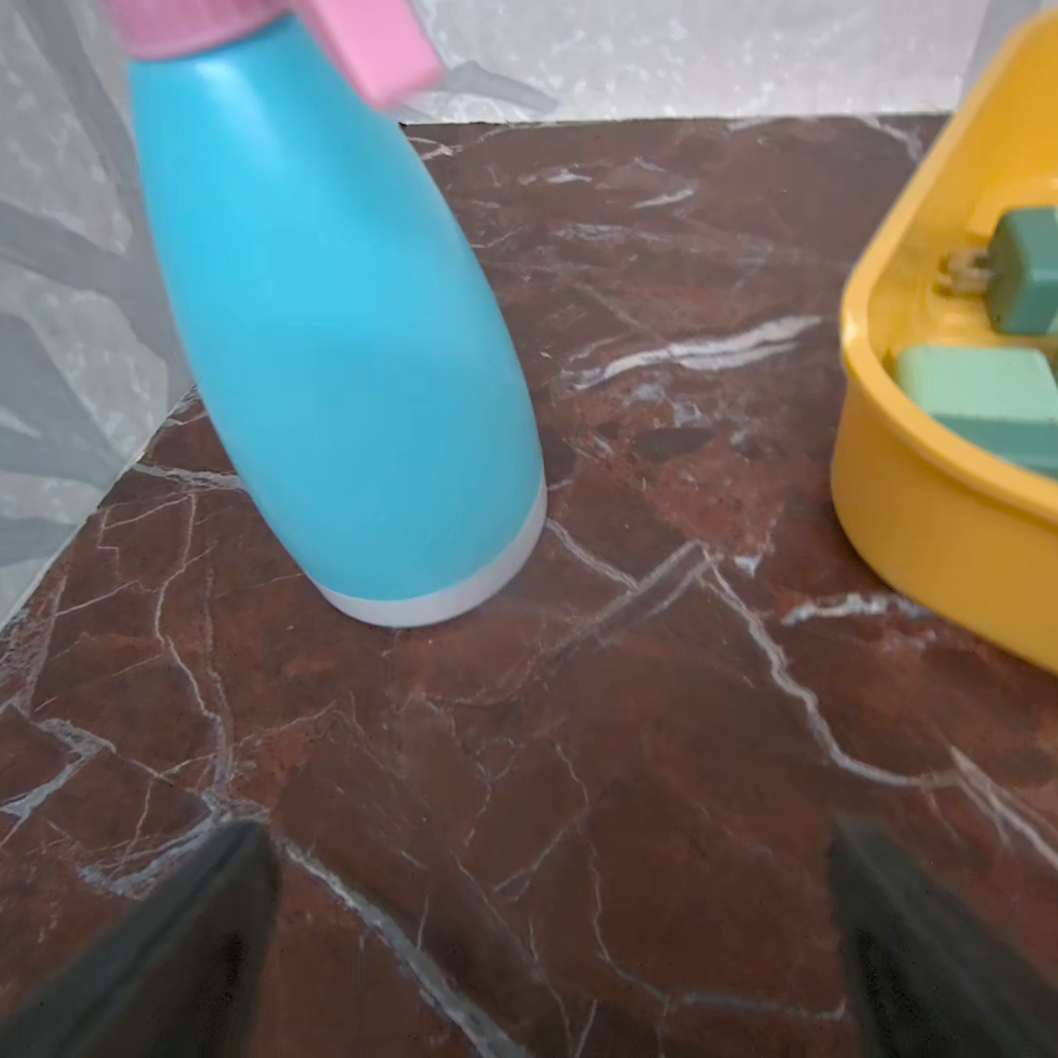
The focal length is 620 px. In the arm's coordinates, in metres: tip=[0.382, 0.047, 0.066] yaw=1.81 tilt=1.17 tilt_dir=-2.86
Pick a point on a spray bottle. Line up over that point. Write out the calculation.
Spray bottle: pixel (335, 352)
Going straight down, the gripper lands at: (574, 918)
Offset right in the image ≈ -0.039 m
Offset up in the image ≈ 0.081 m
Image right, in the arm's axes = (cos(yaw), sin(yaw)) = (cos(1.81), sin(1.81)) = (-0.237, 0.972)
Image up, in the arm's axes = (-sin(yaw), cos(yaw)) = (-0.972, -0.237)
Move = offset right × image right + offset up × image up = -0.039 × (-0.237, 0.972) + 0.081 × (-0.972, -0.237) = (-0.069, -0.057) m
Target = tip + move = (0.382, 0.047) + (-0.069, -0.057) = (0.313, -0.010) m
Distance to move = √((-0.069)² + (-0.057)²) = 0.089 m
Already lined up (within 0.02 m)? 0.089 ≥ 0.02, so no
